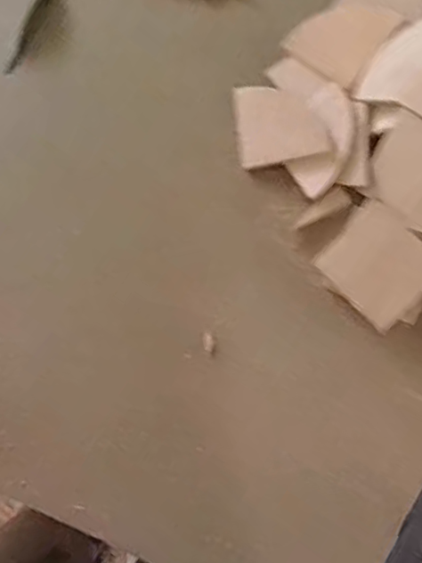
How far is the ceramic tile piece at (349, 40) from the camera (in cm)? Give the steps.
Endpoints: (382, 7), (327, 79)
Real size ≈ 10.4 cm
Apparent size = √((382 − 327)² + (79 − 7)²) = 91 px
Focal length ≈ 580 px
Depth = focal length × real size / apparent size = 580 × 10.4 / 91 = 66.3 cm
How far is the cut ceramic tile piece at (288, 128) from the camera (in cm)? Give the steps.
Endpoints: (237, 140), (331, 140)
Real size ≈ 10.8 cm
Apparent size = 331 − 237 = 94 px
Depth = focal length × real size / apparent size = 580 × 10.8 / 94 = 66.6 cm
